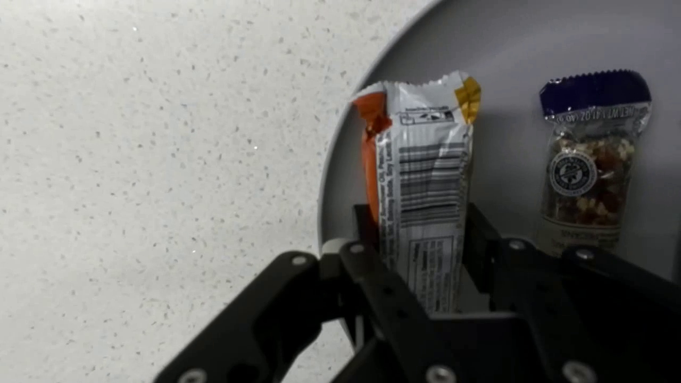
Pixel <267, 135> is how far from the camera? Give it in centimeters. 20.7 centimeters.
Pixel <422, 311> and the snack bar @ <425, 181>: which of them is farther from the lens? The snack bar @ <425, 181>.
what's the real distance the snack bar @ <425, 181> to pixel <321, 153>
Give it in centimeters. 7.8 centimeters.
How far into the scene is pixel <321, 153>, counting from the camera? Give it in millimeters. 206 millimeters.
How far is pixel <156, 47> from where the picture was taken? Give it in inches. 8.0 inches.
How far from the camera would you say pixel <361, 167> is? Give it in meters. 0.197 meters.
